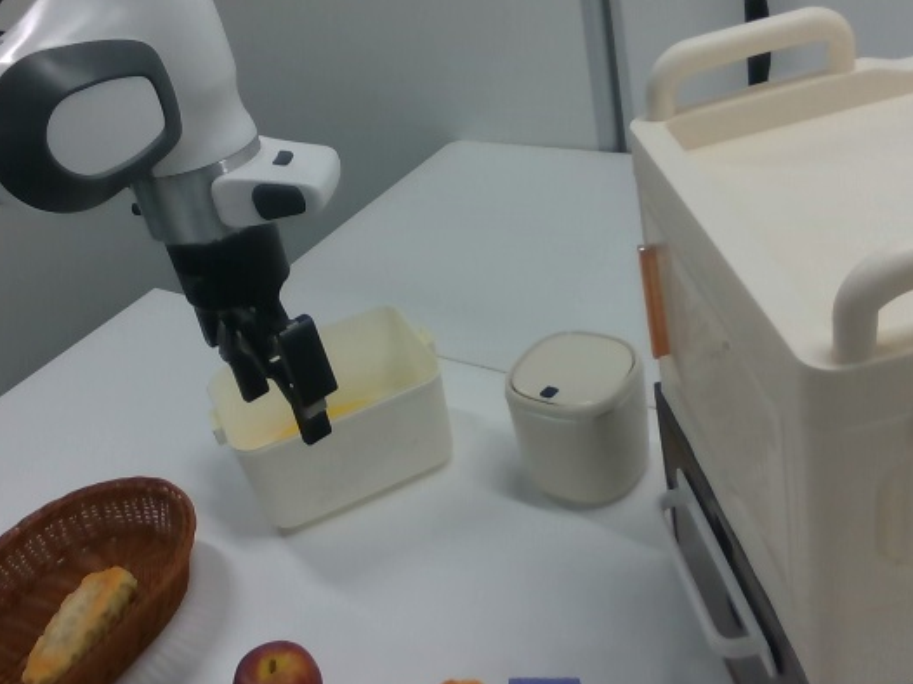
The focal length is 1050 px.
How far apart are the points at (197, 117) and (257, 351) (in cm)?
16.9
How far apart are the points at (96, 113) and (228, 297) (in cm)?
16.4
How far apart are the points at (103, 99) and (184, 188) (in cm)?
9.0
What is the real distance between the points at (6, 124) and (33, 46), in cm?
4.8
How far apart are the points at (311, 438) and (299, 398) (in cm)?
4.9
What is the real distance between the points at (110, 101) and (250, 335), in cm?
20.5
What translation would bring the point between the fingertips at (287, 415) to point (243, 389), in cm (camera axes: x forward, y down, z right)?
2.2, -1.9, -3.6
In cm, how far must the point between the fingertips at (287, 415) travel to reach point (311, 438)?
5.1
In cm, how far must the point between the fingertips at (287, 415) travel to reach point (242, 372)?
5.1
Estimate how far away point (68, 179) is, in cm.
57.2
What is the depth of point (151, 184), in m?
0.65
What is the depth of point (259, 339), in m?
0.72
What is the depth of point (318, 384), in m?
0.71
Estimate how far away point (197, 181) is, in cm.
64.8
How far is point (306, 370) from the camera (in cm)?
70.0
